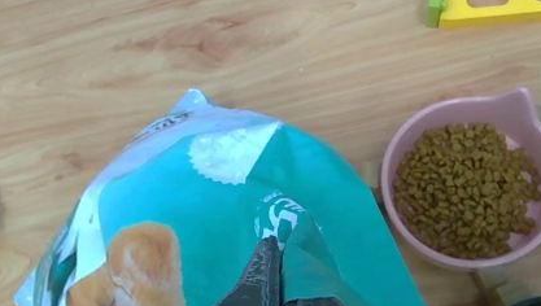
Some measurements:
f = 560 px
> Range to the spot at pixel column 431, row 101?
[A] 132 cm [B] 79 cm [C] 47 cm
C
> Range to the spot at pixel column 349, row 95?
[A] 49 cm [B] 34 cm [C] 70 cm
A
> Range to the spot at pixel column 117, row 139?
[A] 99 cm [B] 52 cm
B
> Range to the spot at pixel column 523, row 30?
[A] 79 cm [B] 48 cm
B
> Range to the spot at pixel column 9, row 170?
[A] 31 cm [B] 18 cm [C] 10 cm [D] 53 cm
D
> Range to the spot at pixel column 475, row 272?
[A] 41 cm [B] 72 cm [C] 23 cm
A
